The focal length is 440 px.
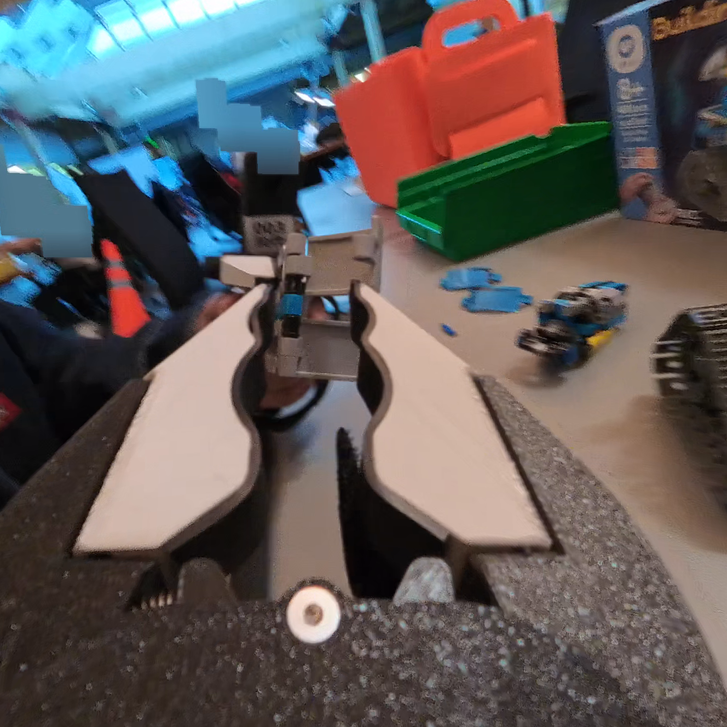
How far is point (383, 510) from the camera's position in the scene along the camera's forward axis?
0.07 m

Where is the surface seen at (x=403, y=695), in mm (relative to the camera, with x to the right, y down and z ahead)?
(4, 34, 48)

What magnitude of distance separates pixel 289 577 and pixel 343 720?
0.750ft

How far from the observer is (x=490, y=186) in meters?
0.56

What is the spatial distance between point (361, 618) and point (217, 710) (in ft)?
0.06

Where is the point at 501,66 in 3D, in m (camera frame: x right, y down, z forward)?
(0.217, -0.482, 0.705)

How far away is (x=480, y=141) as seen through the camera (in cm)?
74.7

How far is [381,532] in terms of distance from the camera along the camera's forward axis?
3.02 inches

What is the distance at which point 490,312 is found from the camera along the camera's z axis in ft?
1.53

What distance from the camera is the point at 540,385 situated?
1.139ft

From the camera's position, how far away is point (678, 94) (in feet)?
1.46

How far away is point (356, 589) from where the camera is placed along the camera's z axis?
24.0cm

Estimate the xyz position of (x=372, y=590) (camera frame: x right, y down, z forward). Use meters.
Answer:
(0.002, 0.115, 0.237)

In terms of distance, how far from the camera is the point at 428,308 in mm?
514
